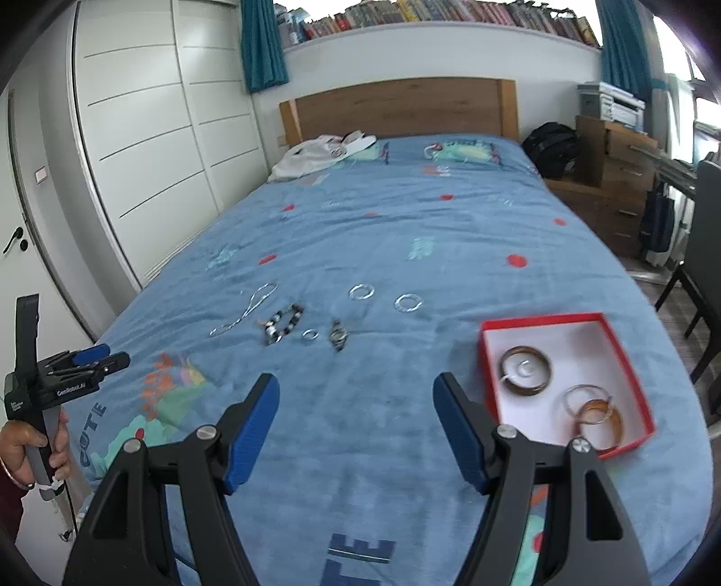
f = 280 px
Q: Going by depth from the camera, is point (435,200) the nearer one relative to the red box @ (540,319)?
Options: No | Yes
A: No
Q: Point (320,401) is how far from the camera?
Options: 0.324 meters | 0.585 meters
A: 0.324 meters
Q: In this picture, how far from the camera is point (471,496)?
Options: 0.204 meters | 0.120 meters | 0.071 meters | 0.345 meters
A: 0.204 meters
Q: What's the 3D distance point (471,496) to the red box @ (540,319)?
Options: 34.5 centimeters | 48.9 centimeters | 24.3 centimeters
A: 24.3 centimeters
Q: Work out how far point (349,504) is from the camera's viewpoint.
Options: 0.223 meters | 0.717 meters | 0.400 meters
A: 0.223 meters
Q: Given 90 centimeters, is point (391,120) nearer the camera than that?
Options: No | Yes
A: No
